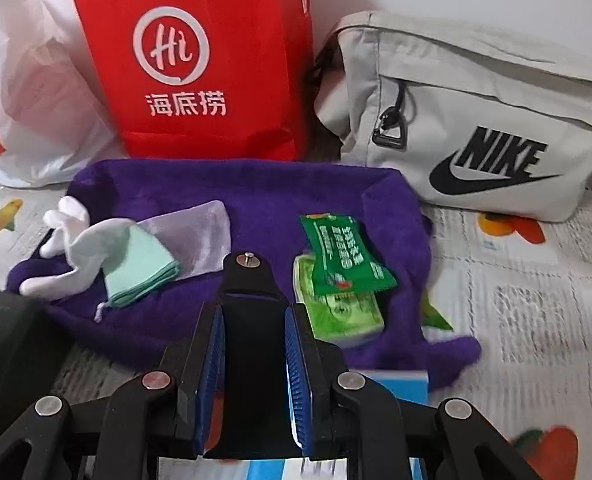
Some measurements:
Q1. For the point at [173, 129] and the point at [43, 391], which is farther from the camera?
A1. Depth comparison of the point at [173, 129] and the point at [43, 391]: the farther is the point at [173, 129].

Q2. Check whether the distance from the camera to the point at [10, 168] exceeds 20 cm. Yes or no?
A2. yes

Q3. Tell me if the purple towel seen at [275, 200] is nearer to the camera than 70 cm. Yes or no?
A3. yes

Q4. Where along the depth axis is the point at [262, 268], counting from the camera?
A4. From where the picture was taken, the point at [262, 268] is about 14.1 cm away.

